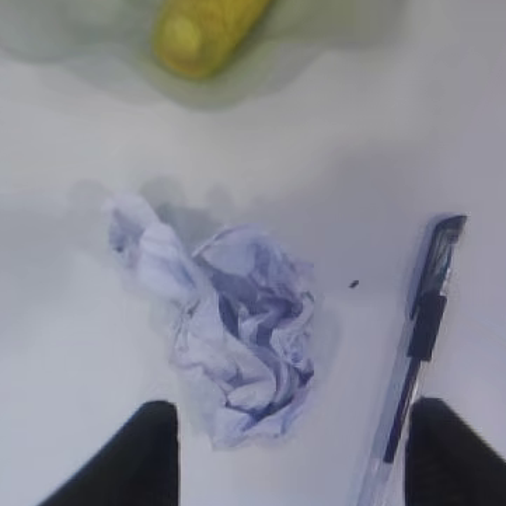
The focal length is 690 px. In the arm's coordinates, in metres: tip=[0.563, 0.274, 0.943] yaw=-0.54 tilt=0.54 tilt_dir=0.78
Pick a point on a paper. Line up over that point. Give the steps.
Paper: at (240, 334)
Where the gripper would land: (233, 407)
Error right in the image ≈ 0.000 m
Error up in the image ≈ 0.027 m
Image right, in the arm's axes = (cos(yaw), sin(yaw)) = (cos(-0.54), sin(-0.54)) = (0.858, -0.514)
Image up, in the arm's axes = (-sin(yaw), cos(yaw)) = (0.514, 0.858)
Move = error right × image right + error up × image up = 0.000 × (0.858, -0.514) + 0.027 × (0.514, 0.858) = (0.014, 0.023) m
Goal = tip + move = (0.563, 0.274) + (0.014, 0.023) = (0.577, 0.297) m
Distance to move = √(0.014² + 0.023²) = 0.027 m
Already lined up (within 0.02 m)? 0.027 ≥ 0.02, so no
